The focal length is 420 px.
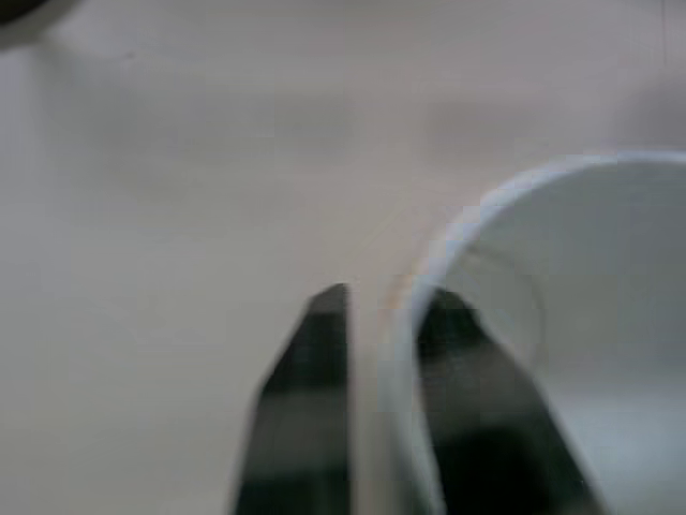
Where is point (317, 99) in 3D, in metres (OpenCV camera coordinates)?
(-0.007, -0.055, 0.147)

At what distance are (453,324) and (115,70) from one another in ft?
0.431

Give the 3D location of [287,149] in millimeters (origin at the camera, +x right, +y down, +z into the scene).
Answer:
(-17, -37, 142)

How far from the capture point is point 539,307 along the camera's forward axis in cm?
12.8

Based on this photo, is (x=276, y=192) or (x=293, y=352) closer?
(x=293, y=352)

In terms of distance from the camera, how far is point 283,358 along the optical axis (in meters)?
0.070

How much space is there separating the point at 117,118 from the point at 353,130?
77 millimetres

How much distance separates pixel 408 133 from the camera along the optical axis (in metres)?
0.152

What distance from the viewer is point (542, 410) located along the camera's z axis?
61 millimetres

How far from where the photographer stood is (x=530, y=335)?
127 mm

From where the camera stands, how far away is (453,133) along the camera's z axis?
0.155 m

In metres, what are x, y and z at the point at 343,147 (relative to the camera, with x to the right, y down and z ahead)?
(0.002, -0.038, 0.146)

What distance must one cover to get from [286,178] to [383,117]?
4.2 cm

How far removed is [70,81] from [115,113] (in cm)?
1.6

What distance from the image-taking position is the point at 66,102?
0.129m

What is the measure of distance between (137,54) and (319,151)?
67mm

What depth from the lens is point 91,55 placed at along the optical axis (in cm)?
13.2

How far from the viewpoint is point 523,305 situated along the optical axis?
0.127 metres

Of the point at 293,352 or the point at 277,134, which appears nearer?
the point at 293,352
